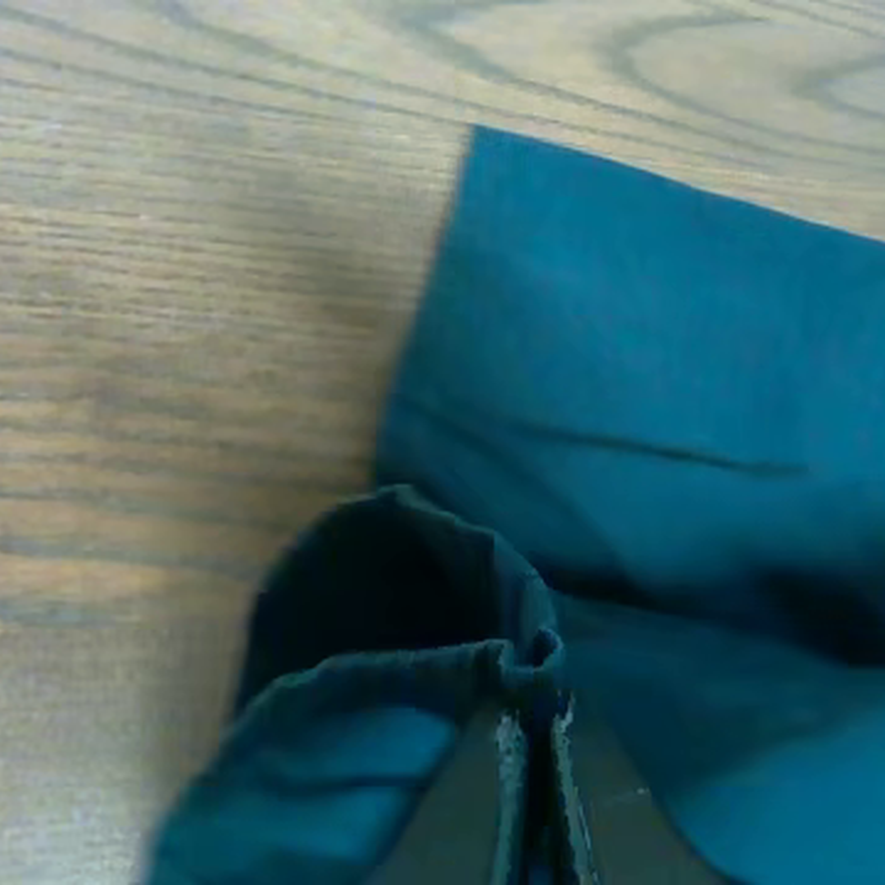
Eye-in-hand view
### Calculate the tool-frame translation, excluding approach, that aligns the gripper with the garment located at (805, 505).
Right: 4.1 in; down: 3.4 in.

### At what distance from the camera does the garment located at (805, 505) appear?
12.3 in.

